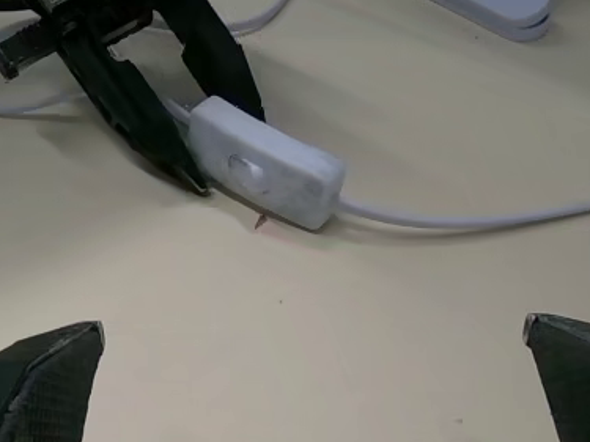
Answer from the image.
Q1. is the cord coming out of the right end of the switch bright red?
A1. no, it's white.

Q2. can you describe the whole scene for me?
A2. a white inline switch with a cord running through it rests on a plain cream-colored surface, with dark gripper fingers on either side of it at the upper left. part of a white object with rounded edges shows at the top right, and two dark fingertips poke in from the bottom corners. there are a few small specks on the surface.

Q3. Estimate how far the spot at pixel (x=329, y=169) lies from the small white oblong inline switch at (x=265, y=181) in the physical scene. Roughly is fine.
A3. In the real scene, the small white oblong inline switch at (x=265, y=181) and the spot at pixel (x=329, y=169) are separated by 1 inch, point to point.

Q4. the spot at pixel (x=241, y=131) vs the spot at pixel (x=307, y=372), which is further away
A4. Comparing how far the spot at pixel (x=241, y=131) and the spot at pixel (x=307, y=372) are from the camera, the farther is the spot at pixel (x=241, y=131).

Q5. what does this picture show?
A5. a black gripper is around a white inline switch on a cord, above a pale flat surface.

